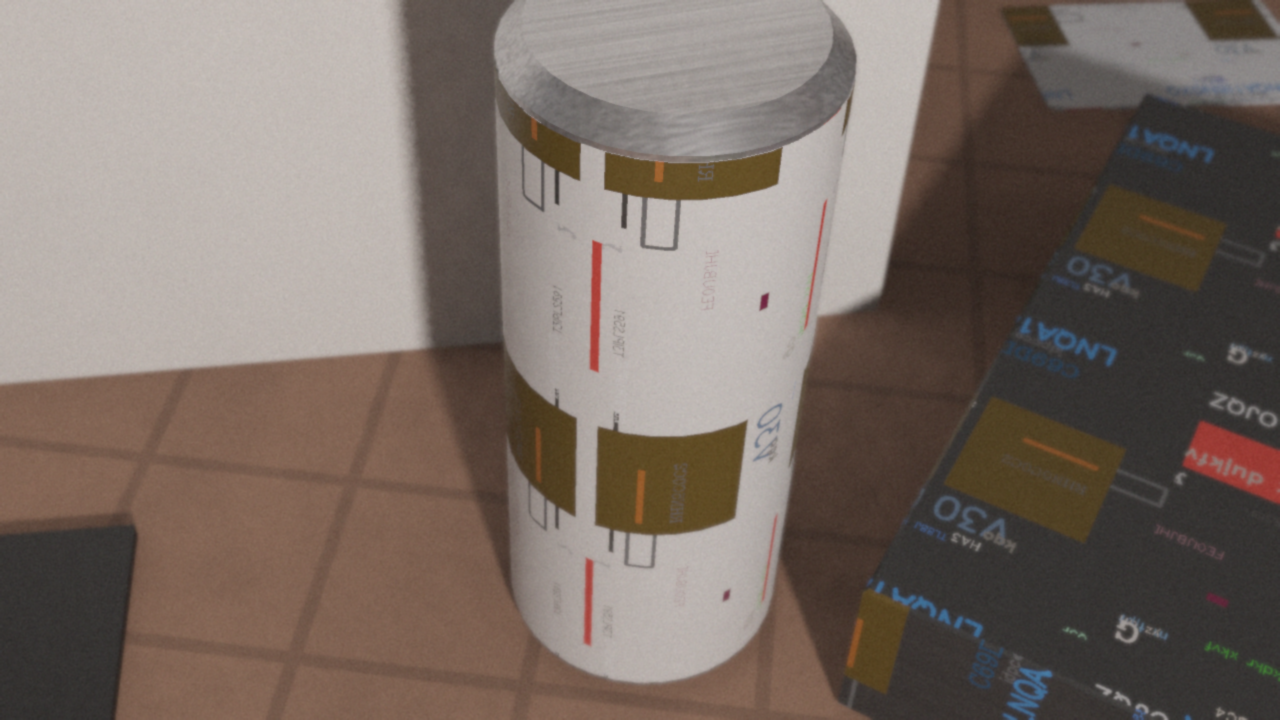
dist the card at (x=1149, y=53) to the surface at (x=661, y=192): 11.9 in
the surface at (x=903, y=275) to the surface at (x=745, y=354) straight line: 6.4 in
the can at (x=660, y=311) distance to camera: 8.9 in
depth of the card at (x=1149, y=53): 18.2 in
